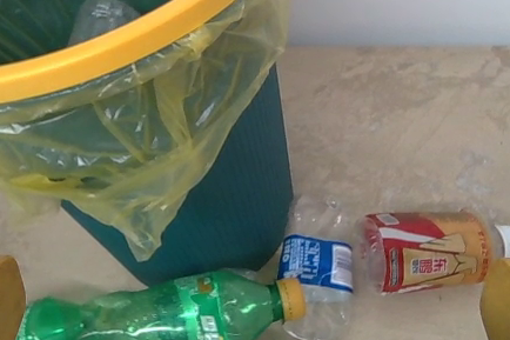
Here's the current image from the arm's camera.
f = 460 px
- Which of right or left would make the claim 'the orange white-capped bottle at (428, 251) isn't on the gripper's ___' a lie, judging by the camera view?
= right
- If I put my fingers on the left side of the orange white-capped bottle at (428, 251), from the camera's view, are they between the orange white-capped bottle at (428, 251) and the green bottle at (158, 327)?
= yes
